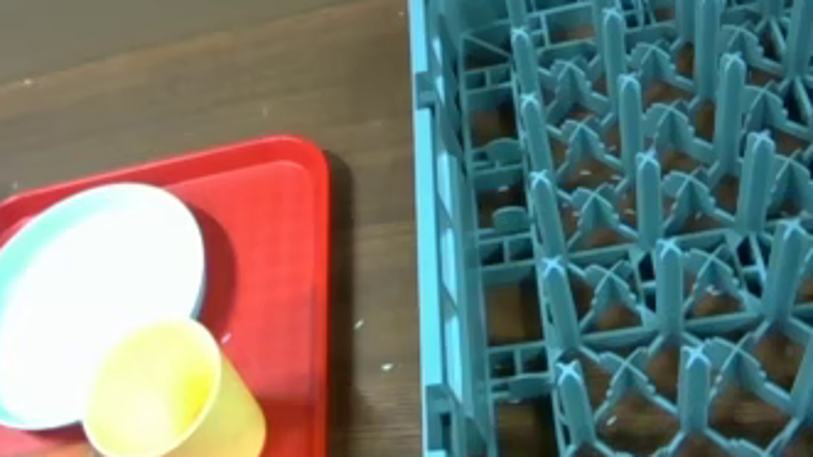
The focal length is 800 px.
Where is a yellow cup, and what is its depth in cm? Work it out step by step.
Pixel: (170, 359)
Opposite edges: (98, 369), (264, 430)
Size in pixels = sqrt((264 - 98)**2 + (430 - 369)**2) = 177 px
Physical size ~ 9.5 cm
Distance from the camera = focal length * physical size / size in pixels = 800 * 9.5 / 177 = 42.9 cm
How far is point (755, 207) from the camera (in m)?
0.41
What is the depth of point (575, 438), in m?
0.39
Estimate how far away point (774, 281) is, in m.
0.38
